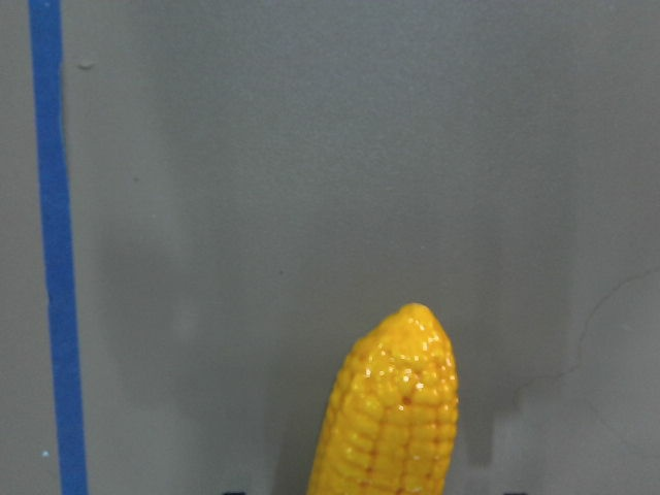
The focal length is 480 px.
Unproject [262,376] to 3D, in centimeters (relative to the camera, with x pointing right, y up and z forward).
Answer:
(-2.4, -4.5, 16.5)

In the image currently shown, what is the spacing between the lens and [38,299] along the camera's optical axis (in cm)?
16.2

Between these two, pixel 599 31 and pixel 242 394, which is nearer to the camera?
pixel 599 31

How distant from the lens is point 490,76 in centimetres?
14.6

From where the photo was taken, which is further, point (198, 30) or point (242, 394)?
point (242, 394)

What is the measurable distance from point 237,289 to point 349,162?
0.184 ft

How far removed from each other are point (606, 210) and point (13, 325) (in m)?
0.202

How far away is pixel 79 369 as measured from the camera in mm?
166

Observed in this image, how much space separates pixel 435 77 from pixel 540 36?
1.32 inches

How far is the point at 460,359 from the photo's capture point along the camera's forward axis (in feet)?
0.531

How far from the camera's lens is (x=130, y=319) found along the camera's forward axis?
163 mm

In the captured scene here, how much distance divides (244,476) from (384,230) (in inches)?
4.03

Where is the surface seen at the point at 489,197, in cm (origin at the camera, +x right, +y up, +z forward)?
(5.1, 1.6, 15.2)

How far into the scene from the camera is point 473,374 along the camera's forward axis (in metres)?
0.163

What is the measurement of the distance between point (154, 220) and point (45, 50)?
62 millimetres

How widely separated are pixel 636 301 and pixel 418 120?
0.308 feet

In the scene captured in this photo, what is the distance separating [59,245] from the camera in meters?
0.159

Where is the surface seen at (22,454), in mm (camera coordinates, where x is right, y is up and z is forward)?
(-112, -76, 173)

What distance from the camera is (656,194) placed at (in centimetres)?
15.1

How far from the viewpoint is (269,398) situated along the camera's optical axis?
6.55 inches

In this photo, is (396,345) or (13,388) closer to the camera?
(396,345)
